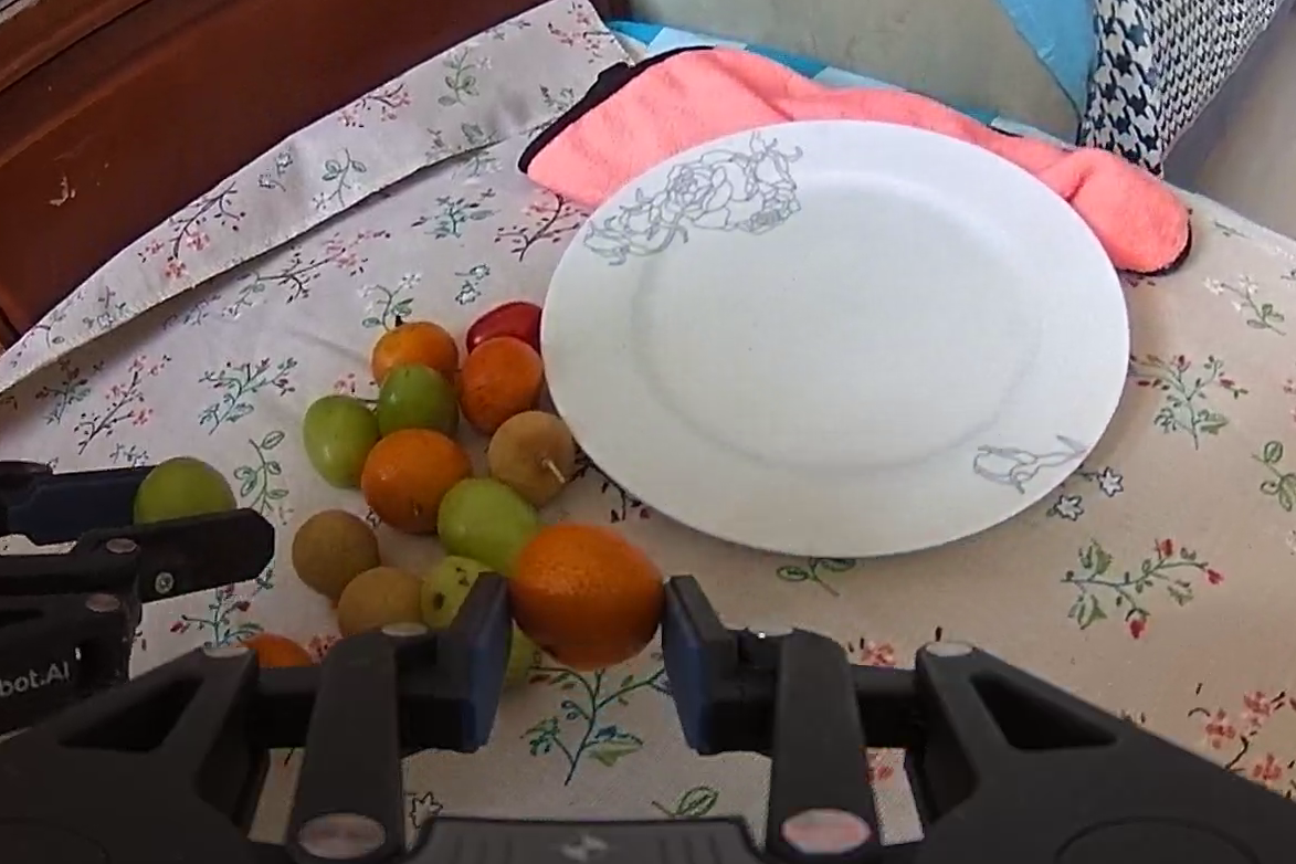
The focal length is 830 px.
1. Would a depth camera at this viewpoint give the green fruit seen at 338,422 a greater depth reading than the orange seen at 583,587?
yes
2. If the green fruit seen at 338,422 stays put and the orange seen at 583,587 is nudged so they touch, which way is the orange seen at 583,587 nudged, right or left, as the camera sees it?
left
